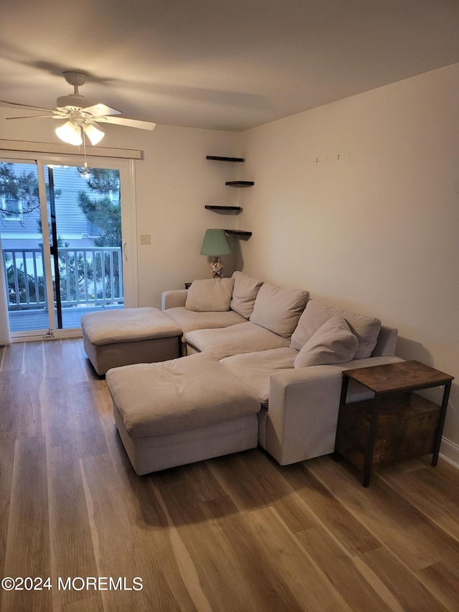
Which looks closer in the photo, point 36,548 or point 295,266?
point 36,548

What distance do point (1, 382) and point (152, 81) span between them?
9.05ft

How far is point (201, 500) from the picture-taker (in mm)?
2154

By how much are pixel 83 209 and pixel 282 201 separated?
88.7 inches

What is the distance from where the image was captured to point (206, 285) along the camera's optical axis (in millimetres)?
4477

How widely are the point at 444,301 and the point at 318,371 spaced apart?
92 cm

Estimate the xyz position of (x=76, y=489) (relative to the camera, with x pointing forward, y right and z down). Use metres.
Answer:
(2.20, -0.84, 1.00)

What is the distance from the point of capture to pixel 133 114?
3.95 metres

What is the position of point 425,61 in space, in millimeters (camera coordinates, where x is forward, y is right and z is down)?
(2334, 1137, -1418)

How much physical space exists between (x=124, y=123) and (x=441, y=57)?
7.02ft

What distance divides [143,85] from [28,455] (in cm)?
267

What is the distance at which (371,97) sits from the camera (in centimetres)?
295

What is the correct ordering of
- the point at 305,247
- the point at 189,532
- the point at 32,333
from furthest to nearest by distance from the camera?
1. the point at 32,333
2. the point at 305,247
3. the point at 189,532

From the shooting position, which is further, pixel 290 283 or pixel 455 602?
pixel 290 283

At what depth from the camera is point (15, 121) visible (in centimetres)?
402

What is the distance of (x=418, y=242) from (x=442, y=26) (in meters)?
1.22

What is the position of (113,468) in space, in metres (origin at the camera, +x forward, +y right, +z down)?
(2.39, -0.69, 0.97)

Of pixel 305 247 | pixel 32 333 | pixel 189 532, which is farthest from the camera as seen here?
pixel 32 333

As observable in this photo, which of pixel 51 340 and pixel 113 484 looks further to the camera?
pixel 51 340

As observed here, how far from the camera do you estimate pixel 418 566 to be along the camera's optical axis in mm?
1771

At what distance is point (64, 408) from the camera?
10.1ft

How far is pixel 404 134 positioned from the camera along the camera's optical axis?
2.72 metres

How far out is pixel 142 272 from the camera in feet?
15.9
